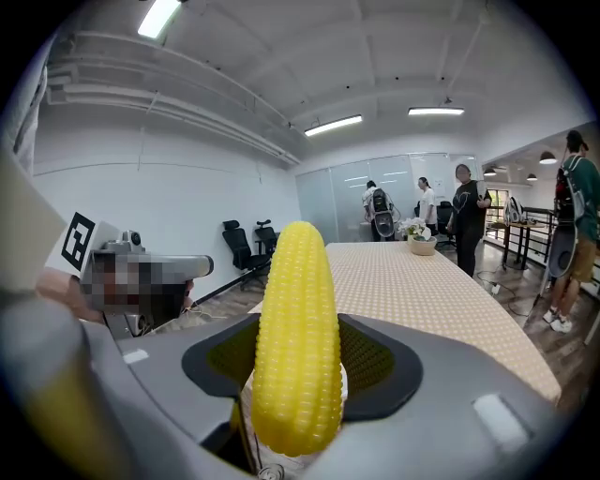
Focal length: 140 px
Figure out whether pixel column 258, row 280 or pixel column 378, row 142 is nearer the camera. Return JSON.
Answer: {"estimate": "pixel column 258, row 280"}
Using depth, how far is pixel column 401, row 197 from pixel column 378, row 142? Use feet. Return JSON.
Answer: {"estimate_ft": 5.3}
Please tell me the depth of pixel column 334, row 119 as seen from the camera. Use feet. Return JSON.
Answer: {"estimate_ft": 10.0}
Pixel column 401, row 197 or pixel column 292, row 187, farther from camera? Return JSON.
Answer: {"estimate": "pixel column 292, row 187"}
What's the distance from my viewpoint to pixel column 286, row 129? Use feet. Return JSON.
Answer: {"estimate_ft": 10.4}
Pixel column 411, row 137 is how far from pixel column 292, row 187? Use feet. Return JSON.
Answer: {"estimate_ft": 12.1}
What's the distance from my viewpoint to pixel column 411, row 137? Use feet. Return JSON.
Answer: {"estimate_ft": 8.6}
